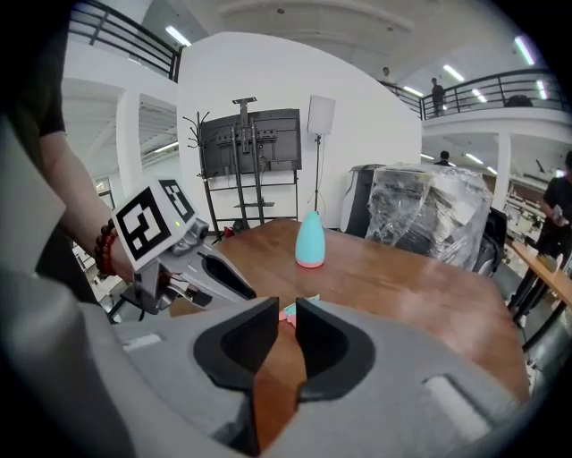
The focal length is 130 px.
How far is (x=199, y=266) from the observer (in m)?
0.131

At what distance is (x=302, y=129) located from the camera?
52.73 inches

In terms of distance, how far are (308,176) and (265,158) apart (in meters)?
0.560

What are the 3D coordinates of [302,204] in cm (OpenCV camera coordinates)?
(19.4, -34.3, 174.0)

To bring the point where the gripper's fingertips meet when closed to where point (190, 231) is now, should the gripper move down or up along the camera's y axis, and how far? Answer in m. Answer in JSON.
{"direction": "up", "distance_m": 0.052}

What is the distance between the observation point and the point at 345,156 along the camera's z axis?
1488 millimetres

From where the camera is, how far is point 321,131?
122.3 cm

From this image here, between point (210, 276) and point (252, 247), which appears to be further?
point (252, 247)

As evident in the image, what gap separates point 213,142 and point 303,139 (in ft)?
3.357

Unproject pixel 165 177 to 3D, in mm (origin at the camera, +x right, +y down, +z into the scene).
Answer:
(-130, -57, 110)

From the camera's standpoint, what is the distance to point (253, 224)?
1995 mm

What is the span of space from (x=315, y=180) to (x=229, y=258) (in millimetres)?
1501

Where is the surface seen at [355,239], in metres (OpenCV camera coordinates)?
(0.258, 0.033, 0.485)

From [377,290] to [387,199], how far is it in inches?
20.80

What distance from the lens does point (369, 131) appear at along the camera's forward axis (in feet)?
4.421

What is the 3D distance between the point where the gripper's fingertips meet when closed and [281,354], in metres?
0.146

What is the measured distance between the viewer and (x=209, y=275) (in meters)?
0.133

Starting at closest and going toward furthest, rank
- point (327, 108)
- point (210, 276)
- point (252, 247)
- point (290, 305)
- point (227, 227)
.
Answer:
point (210, 276) < point (290, 305) < point (252, 247) < point (327, 108) < point (227, 227)

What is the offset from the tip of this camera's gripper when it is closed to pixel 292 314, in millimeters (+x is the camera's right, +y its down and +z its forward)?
(16, 97, 113)

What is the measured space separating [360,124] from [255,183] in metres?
1.541

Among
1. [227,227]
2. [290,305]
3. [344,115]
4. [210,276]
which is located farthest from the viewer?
[227,227]

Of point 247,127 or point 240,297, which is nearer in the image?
point 240,297

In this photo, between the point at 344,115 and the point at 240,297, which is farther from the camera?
the point at 344,115

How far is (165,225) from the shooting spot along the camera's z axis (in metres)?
0.088

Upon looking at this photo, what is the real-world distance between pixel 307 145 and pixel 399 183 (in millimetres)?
1253

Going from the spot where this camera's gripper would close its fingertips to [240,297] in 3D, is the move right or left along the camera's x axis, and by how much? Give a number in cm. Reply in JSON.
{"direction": "left", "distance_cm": 4.9}

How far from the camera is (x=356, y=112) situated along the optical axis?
1.264 m
